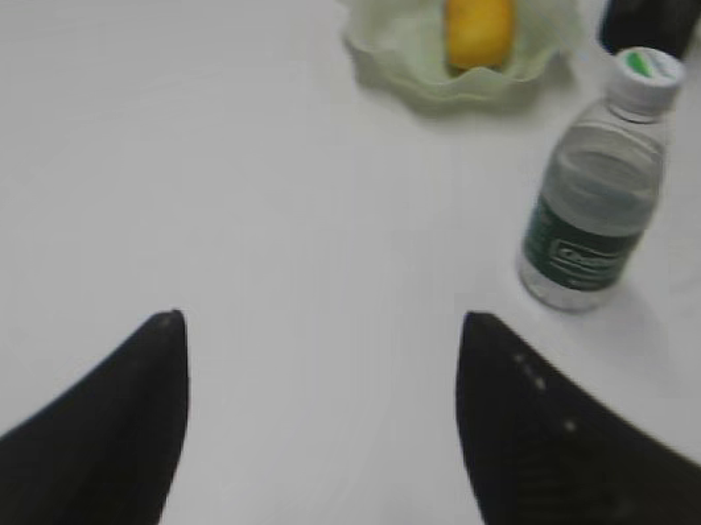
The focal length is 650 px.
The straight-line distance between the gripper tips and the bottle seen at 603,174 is 26.5 centimetres.
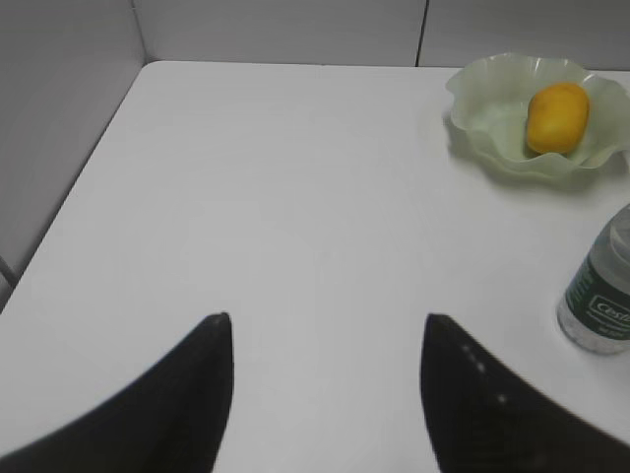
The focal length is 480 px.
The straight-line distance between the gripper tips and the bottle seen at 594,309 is 31.3 centimetres.
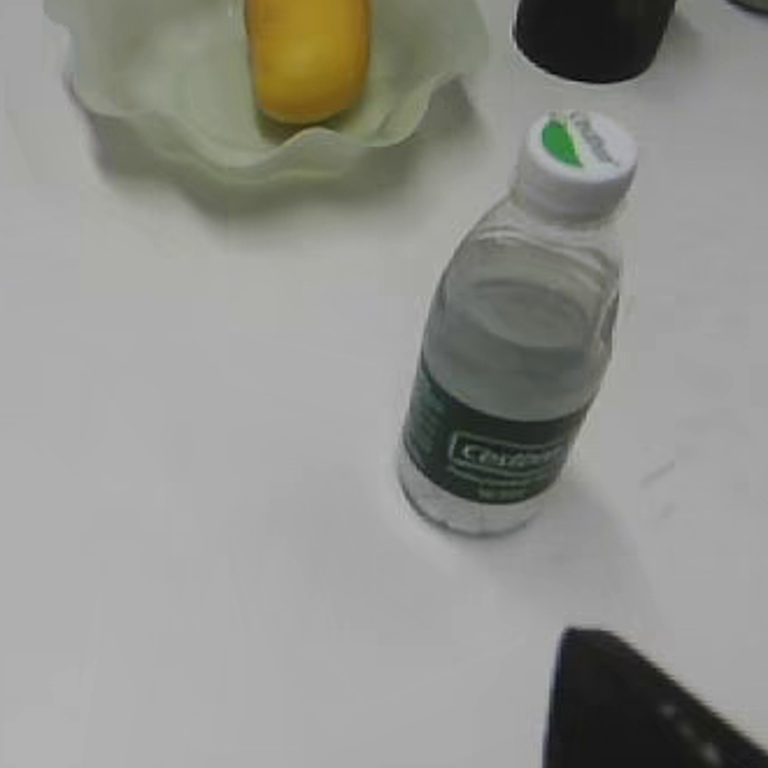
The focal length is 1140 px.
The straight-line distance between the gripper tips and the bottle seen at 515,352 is 25.0 centimetres.
